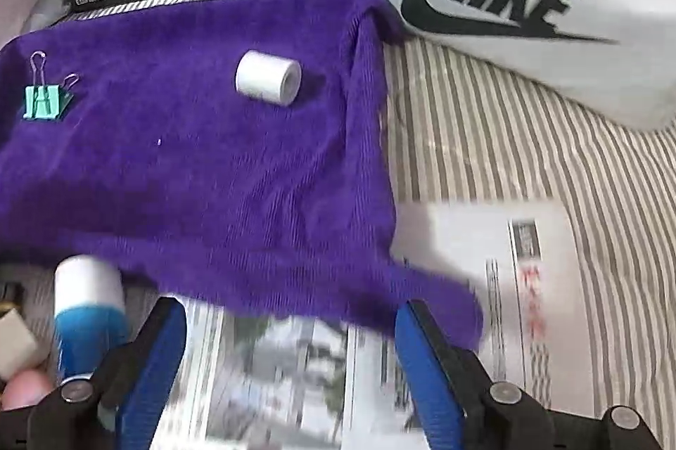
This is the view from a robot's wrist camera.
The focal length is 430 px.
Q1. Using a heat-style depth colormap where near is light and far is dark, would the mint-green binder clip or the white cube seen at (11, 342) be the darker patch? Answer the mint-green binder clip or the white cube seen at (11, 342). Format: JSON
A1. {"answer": "the mint-green binder clip"}

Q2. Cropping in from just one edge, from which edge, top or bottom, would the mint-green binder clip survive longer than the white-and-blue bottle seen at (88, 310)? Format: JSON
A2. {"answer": "bottom"}

